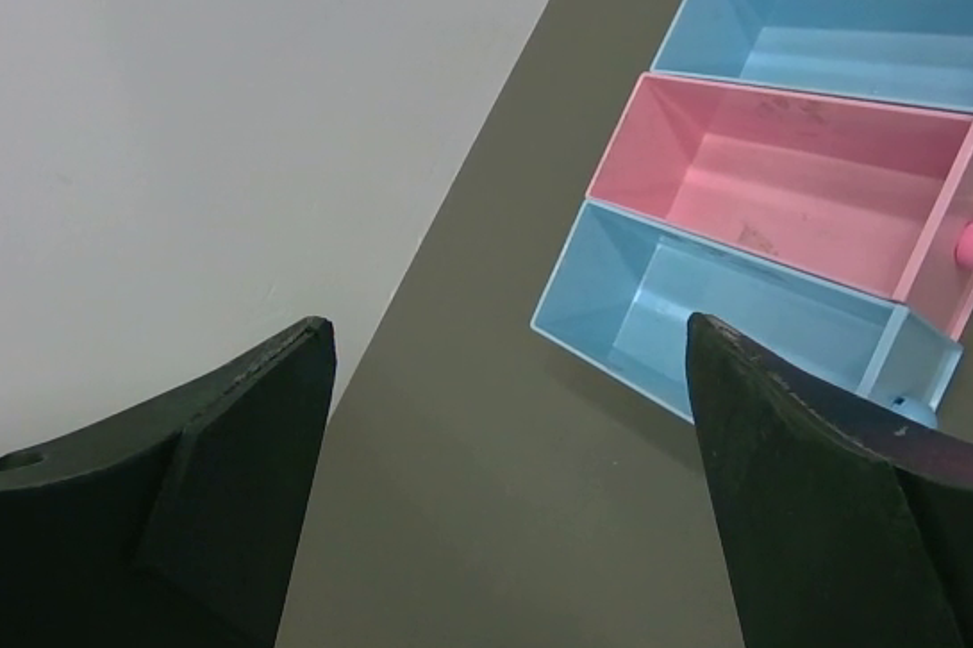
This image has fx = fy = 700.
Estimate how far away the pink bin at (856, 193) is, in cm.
32.8
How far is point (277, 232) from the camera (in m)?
0.50
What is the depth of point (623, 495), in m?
0.37
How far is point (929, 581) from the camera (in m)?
0.06
